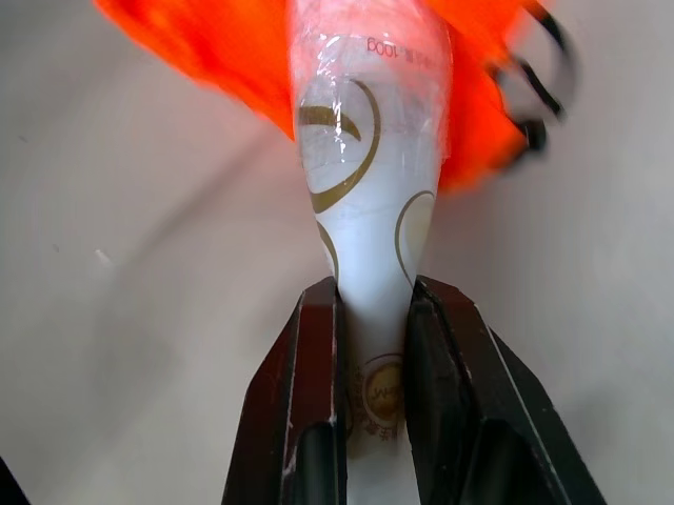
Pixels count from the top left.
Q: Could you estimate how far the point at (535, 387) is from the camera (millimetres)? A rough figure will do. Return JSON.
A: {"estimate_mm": 61}
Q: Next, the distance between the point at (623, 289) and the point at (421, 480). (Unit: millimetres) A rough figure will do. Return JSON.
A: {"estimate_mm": 96}
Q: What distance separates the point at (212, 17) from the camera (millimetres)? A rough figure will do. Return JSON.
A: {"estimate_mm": 108}
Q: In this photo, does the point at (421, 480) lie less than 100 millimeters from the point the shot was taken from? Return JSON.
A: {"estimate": true}
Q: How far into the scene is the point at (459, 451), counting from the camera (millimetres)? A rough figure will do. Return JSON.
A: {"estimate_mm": 61}
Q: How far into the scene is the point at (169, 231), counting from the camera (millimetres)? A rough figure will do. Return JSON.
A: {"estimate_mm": 156}
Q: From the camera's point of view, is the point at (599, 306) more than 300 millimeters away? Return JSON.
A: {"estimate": false}
